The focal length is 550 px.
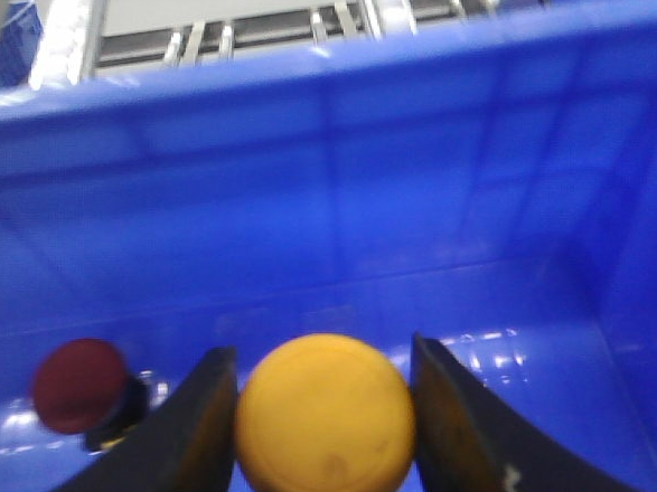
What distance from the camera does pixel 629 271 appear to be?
260mm

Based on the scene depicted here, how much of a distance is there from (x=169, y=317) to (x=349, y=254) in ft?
0.36

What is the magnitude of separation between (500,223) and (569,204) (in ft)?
0.11

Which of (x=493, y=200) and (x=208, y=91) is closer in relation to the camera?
(x=208, y=91)

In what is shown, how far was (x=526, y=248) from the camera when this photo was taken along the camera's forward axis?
310mm

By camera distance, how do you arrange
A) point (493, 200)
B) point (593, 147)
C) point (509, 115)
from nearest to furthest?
point (509, 115), point (593, 147), point (493, 200)

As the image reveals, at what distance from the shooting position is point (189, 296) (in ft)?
1.00

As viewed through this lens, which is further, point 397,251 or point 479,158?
point 397,251

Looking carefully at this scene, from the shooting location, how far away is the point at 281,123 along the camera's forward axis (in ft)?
0.68

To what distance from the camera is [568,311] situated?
30.3cm

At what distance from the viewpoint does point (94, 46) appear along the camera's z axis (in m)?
0.51

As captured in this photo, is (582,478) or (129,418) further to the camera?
(129,418)

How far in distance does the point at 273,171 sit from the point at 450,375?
149 mm

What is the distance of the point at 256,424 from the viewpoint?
0.11m

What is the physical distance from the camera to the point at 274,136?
0.21 m

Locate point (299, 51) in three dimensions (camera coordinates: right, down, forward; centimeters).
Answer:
(-1.0, -6.9, 19.3)

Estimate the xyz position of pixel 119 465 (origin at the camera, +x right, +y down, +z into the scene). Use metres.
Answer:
(-0.027, 0.029, 0.073)

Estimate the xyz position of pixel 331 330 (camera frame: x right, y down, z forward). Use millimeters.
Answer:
(2, 47, 305)

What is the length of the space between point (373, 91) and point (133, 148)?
9.2 cm

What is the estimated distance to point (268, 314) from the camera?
0.31 m

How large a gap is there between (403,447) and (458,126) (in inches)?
5.87

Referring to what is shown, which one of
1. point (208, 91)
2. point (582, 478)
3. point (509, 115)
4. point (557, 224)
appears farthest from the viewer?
point (557, 224)

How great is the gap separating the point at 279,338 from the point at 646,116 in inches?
7.96
